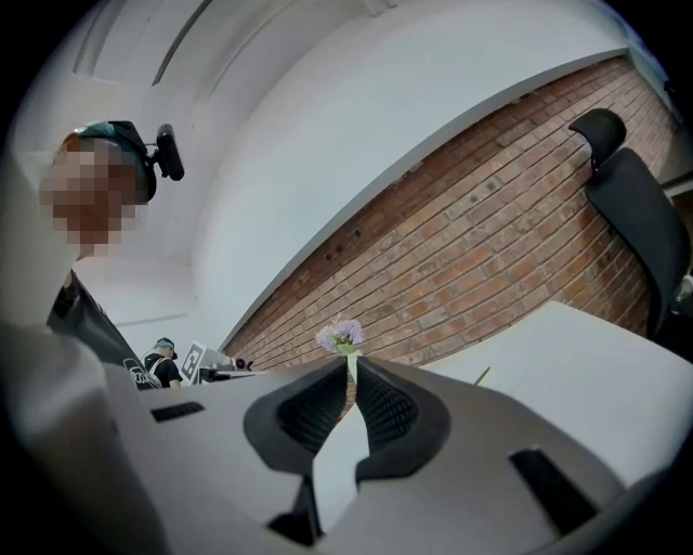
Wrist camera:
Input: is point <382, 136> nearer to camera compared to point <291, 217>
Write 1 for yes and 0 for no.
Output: 1
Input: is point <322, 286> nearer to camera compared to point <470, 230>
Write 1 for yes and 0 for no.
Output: 0
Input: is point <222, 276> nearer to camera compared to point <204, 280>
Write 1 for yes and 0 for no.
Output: 1
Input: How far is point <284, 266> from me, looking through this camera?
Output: 0.789 metres
